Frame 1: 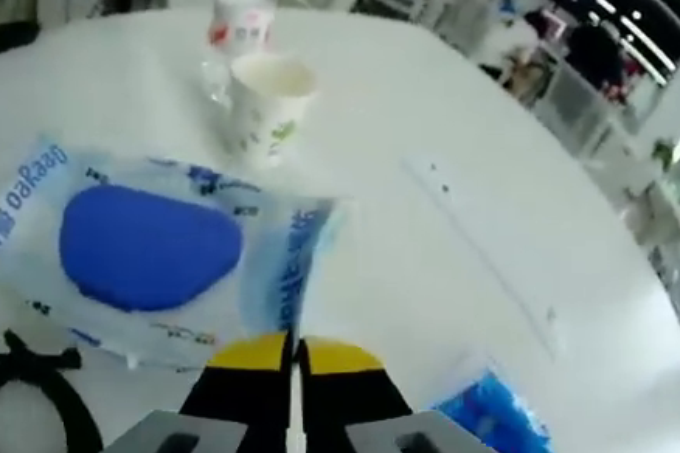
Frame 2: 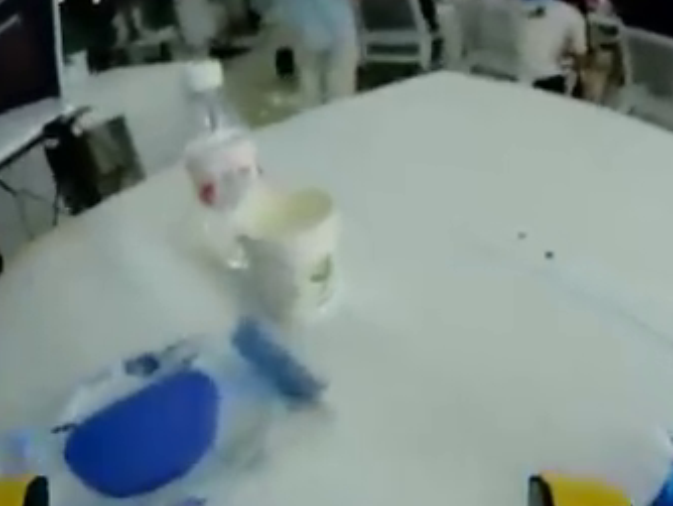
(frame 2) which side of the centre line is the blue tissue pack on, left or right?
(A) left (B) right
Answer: (A)
